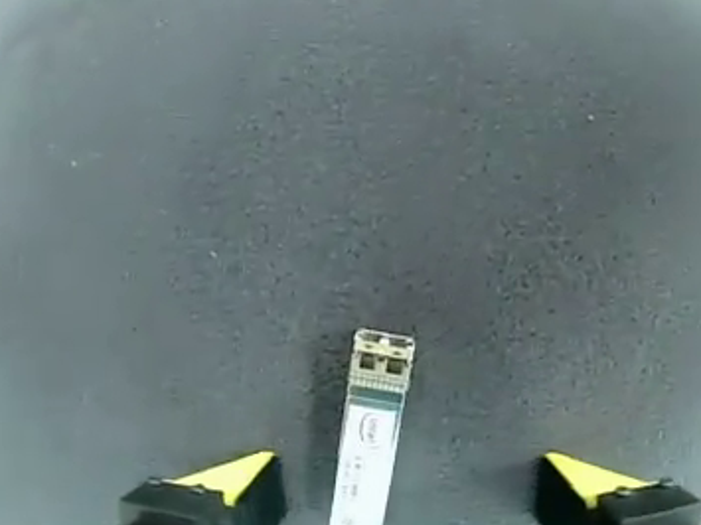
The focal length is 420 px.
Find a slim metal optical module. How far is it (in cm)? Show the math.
Pixel: (368, 462)
Edge pixels: (340, 433), (398, 442)
Span in pixels = √((398 − 340)² + (442 − 433)²) = 59 px
True span ≈ 1.4 cm
Depth = focal length × true span ÷ span in pixels = 420 × 1.4 ÷ 59 = 10.0 cm
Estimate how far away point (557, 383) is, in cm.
9.8
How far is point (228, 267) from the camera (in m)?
0.095
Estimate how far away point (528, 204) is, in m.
0.098
